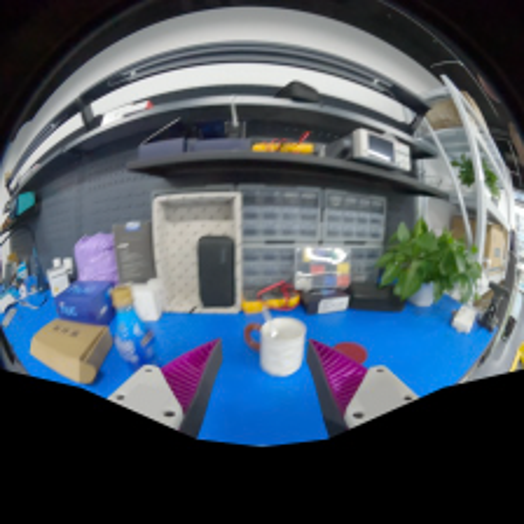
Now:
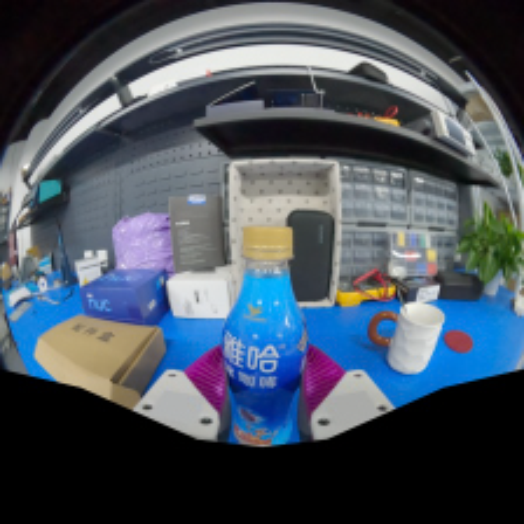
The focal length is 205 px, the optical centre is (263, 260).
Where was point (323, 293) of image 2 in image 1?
[230, 301]
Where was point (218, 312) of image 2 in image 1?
[149, 315]
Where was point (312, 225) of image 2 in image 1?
[215, 249]
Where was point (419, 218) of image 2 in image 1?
[333, 234]
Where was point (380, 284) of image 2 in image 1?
[282, 295]
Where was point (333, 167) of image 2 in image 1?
[234, 199]
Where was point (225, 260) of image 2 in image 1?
[155, 274]
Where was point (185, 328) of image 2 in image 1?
hidden
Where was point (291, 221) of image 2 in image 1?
[200, 244]
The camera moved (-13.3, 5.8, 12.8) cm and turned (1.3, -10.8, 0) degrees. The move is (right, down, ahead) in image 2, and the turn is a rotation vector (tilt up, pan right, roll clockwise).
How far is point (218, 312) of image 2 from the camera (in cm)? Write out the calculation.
Match in image 1: (149, 315)
Lens distortion: too large to triangulate
Estimated depth: about 44.8 cm
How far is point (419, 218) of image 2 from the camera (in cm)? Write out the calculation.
Match in image 1: (333, 234)
Lens distortion: too large to triangulate
Estimated depth: about 50.1 cm
